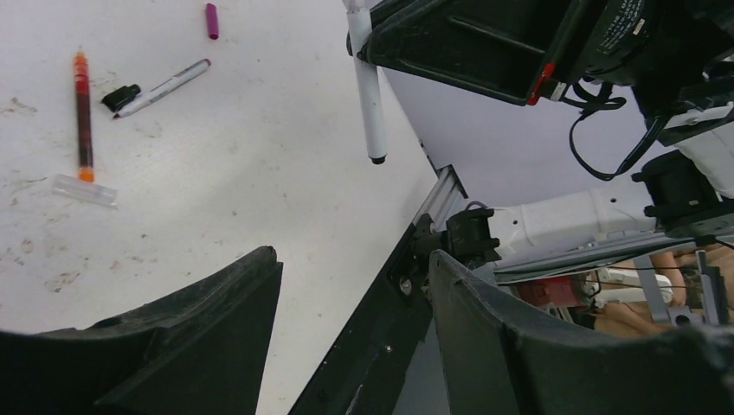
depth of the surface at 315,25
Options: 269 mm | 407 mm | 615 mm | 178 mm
615 mm
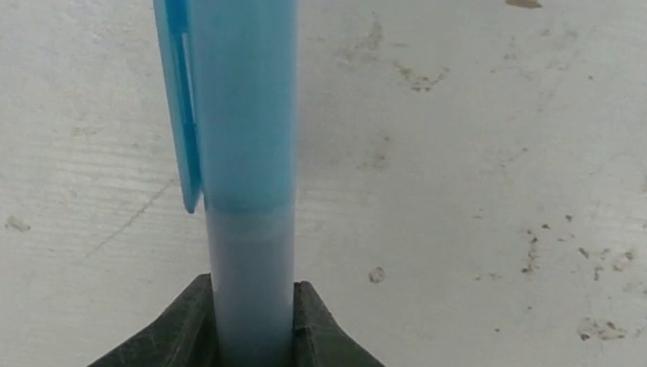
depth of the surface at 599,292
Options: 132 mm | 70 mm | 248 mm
248 mm
